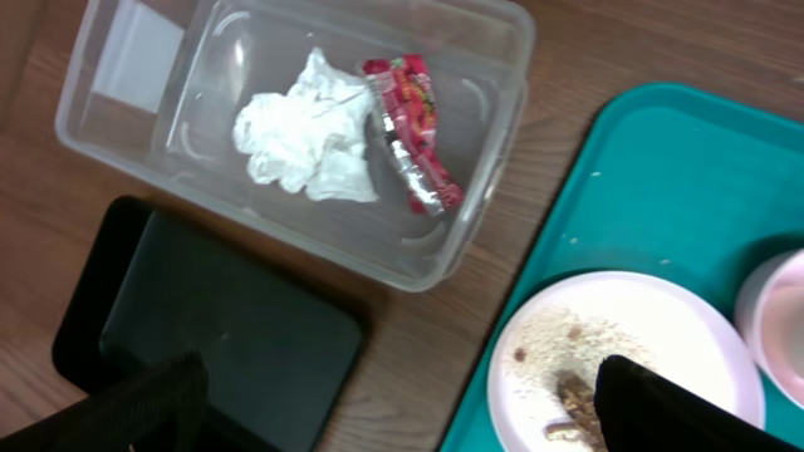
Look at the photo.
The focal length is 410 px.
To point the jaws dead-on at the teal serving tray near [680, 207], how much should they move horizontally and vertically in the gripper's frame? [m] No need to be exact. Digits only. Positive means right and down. 0.21, 0.05
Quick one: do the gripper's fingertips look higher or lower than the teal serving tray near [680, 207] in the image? lower
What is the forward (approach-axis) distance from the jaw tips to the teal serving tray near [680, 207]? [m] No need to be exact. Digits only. 0.22
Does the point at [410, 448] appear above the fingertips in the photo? no
